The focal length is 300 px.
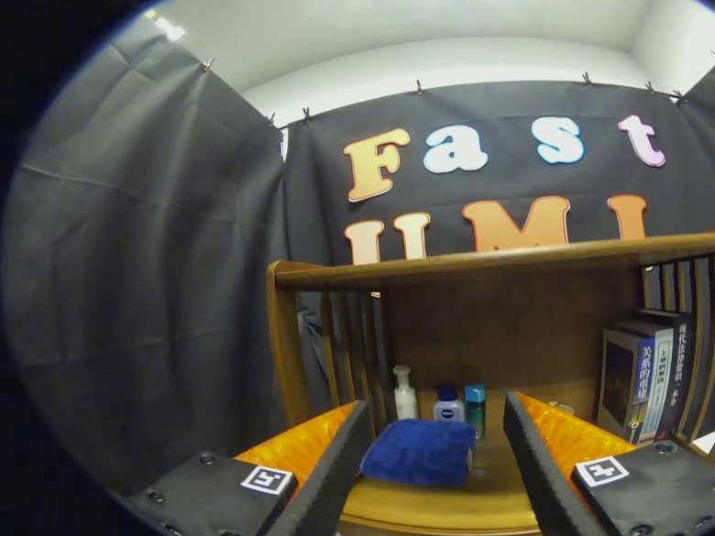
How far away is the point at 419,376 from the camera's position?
2.012 ft

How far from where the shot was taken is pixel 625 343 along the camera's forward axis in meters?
0.317

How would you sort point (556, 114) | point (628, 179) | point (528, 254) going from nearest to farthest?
point (528, 254) < point (628, 179) < point (556, 114)

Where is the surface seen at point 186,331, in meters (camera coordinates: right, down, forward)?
(-0.518, 0.196, 0.762)

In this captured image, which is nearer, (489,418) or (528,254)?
(528,254)

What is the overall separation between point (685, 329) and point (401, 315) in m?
0.559

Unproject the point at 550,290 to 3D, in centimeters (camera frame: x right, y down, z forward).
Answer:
(38.1, 5.1, 50.8)

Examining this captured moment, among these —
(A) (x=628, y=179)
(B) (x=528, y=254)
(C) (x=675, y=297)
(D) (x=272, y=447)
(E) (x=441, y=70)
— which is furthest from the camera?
(E) (x=441, y=70)

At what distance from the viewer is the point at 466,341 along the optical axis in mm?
576

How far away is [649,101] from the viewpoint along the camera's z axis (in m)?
0.630

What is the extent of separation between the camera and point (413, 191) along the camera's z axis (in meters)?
1.106

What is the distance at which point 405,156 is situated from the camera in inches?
44.96

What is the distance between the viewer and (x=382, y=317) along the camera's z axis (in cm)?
60.8

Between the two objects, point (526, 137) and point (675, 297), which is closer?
point (675, 297)

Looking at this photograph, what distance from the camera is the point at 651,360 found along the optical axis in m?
0.252

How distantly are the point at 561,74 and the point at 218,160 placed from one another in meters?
1.563

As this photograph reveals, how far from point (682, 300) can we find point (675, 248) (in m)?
0.214

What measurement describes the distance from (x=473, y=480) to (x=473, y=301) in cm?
40.3

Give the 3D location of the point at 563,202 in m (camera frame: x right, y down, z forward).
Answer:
(0.692, -0.275, 0.839)

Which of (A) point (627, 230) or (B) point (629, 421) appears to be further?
(A) point (627, 230)

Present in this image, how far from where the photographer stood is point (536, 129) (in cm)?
89.8

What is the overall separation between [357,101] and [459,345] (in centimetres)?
141.5

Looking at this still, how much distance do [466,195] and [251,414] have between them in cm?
117.2
